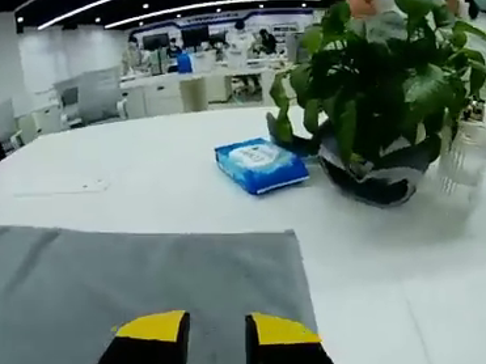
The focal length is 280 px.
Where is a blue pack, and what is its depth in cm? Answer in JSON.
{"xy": [257, 164], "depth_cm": 45.2}
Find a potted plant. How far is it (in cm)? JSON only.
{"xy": [385, 88], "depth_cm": 26.2}
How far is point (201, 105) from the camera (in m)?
3.223
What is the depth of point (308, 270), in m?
0.276
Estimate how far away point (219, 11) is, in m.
5.070
